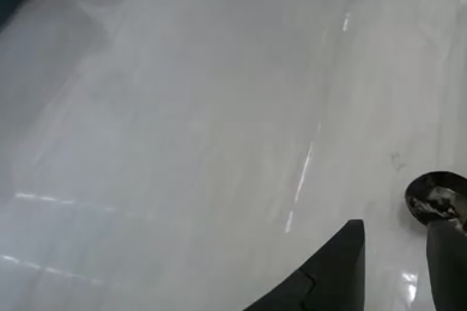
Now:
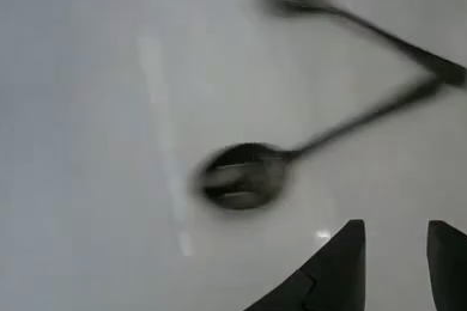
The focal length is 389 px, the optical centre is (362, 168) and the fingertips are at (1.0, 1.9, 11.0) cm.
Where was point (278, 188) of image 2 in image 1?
out of view
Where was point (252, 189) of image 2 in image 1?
[458, 218]
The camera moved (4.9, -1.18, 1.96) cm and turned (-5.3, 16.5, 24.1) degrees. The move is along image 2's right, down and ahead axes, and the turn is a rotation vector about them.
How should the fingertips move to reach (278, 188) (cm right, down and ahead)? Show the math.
In image 1: out of view, so can't triangulate
Depth by eye ≈ 21.4 cm
Right of the camera = (x - centre x) × depth / focal length = (278 - 362) × 21.4 / 389 = -4.6 cm
Down from the camera = (y - centre y) × depth / focal length = (188 - 168) × 21.4 / 389 = 1.1 cm
From the fingertips = (right, down, depth) - fingertips = (-4.6, 1.1, 21.4) - (1.0, 1.9, 11.0) = (-5.6, -0.8, 10.4) cm
Between the fingers? no
